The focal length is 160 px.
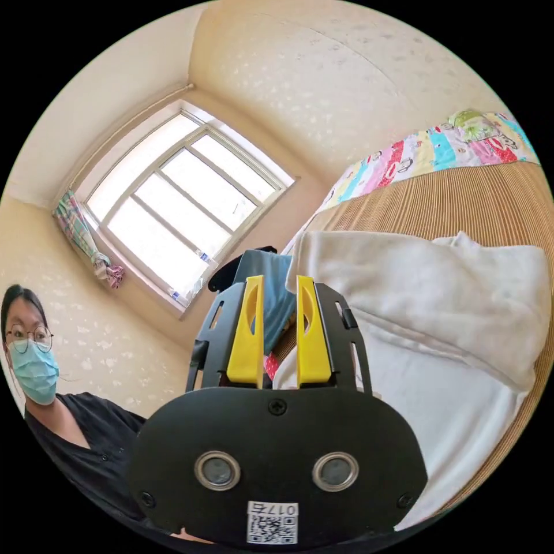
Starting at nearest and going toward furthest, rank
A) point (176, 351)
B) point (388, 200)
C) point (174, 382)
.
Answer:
1. point (388, 200)
2. point (174, 382)
3. point (176, 351)

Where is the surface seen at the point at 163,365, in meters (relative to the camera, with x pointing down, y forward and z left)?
(0.676, 1.031, 0.937)

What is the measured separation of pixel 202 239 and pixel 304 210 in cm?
117.5

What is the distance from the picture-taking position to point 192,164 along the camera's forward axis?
59.25 inches

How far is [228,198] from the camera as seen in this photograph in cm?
168.4

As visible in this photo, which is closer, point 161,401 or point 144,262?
point 161,401

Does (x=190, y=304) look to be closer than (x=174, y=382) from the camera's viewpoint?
No

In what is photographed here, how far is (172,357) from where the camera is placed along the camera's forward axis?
1.21 meters

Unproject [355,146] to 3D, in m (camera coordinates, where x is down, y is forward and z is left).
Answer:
(-1.288, 1.107, -0.739)

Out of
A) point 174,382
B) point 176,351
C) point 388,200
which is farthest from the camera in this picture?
point 176,351

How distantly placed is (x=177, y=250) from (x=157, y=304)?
24.35 inches

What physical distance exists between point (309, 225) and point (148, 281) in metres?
1.66

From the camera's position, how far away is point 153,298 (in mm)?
1368

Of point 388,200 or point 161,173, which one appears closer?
point 388,200

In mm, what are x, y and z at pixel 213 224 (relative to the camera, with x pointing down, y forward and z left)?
(-636, 1649, 710)

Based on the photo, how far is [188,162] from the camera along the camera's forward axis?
1488 mm

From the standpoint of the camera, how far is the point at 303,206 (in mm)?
1709

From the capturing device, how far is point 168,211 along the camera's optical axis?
1.48 meters

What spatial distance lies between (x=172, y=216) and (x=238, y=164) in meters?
1.02

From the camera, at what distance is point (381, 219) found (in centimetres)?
51.2

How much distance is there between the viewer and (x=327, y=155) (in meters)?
1.39

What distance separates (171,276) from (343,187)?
1.86 meters

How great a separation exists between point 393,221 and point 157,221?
205.7 centimetres
